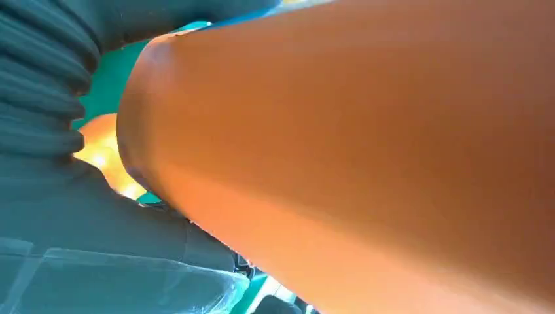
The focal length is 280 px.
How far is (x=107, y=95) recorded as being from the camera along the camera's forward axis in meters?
0.258

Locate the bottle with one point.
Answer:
(360, 164)

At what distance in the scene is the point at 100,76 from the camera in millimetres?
248

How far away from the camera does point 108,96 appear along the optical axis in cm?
26.0
